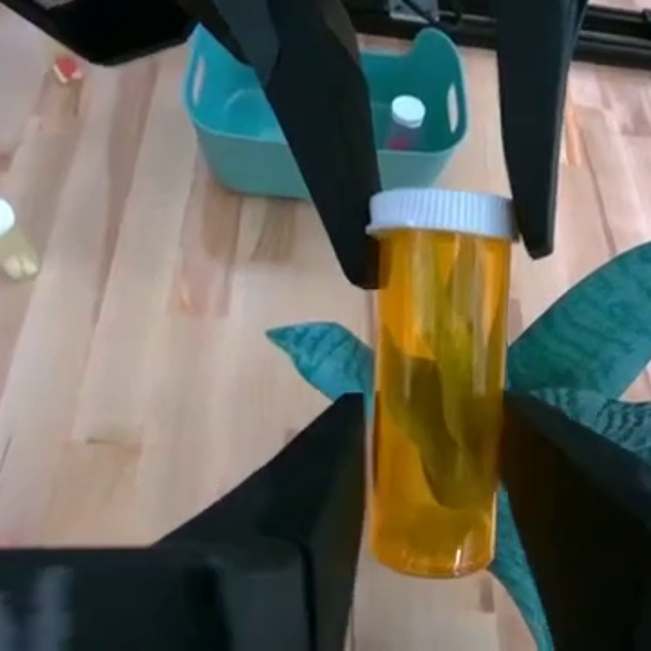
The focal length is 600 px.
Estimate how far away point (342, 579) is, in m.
0.082
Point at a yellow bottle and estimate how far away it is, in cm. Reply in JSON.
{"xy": [442, 228], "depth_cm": 9.2}
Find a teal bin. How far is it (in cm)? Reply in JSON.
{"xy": [245, 150], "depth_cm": 41.2}
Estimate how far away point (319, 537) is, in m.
0.065
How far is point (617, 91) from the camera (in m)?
0.609
